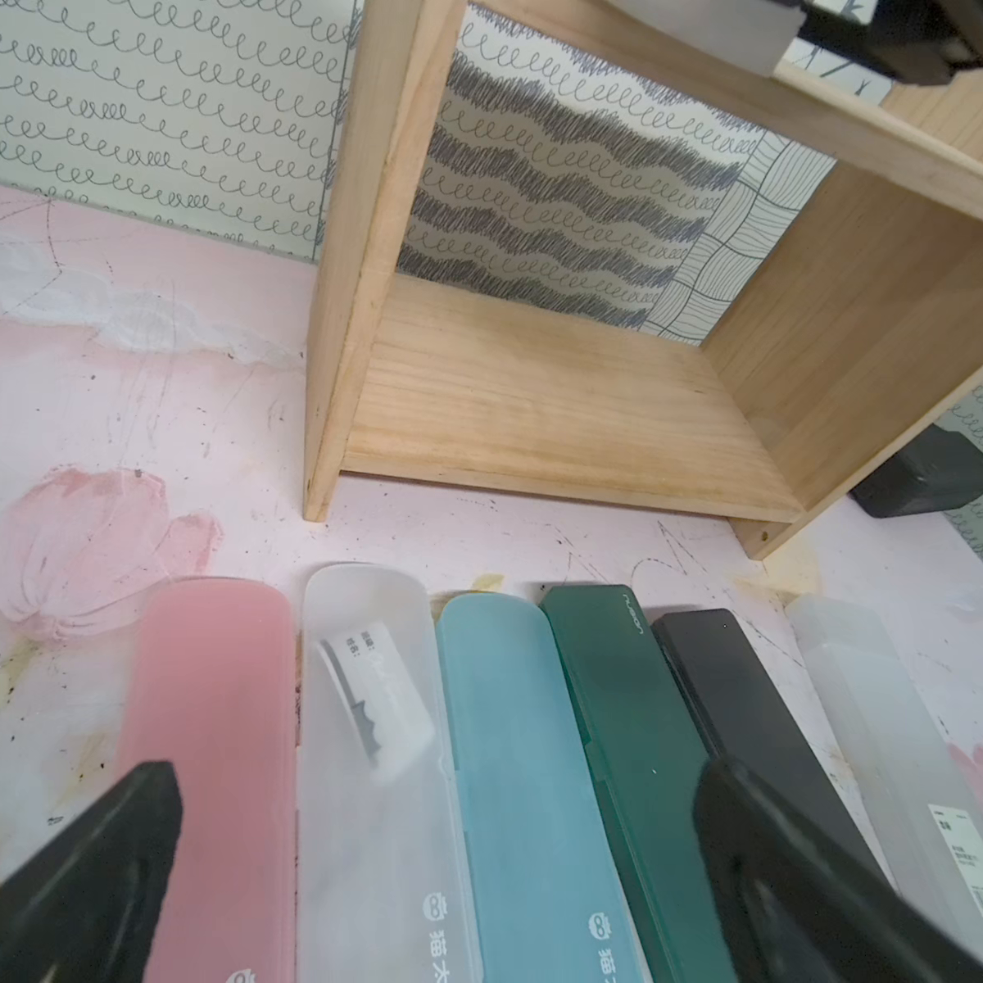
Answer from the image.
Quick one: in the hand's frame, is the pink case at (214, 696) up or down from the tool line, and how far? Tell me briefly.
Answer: Shift 117 millimeters down.
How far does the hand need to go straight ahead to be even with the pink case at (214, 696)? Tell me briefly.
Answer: Roughly 127 millimeters ahead of the tips.
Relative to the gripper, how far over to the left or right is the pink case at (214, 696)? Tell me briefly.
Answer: It comes to 106 millimeters left.
